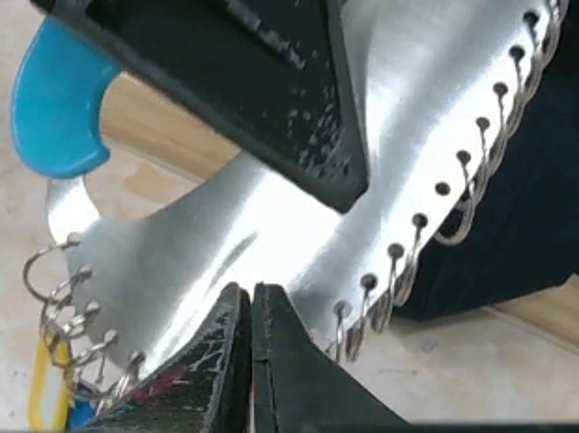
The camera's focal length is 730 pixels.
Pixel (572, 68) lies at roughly 41.0 centimetres from the camera.
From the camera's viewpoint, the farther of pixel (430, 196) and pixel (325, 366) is pixel (430, 196).
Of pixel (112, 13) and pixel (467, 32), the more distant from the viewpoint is pixel (467, 32).
